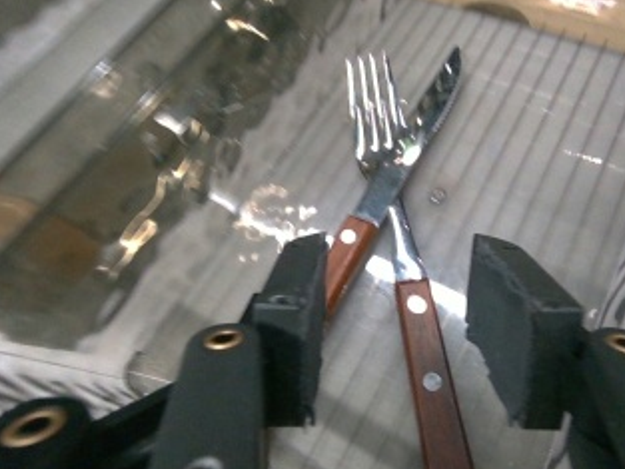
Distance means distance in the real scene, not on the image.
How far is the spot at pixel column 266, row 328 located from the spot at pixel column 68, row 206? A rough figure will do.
11cm
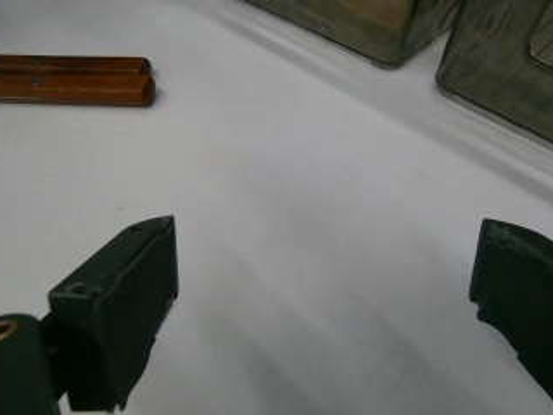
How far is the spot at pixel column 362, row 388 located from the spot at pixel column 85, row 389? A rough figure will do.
8cm
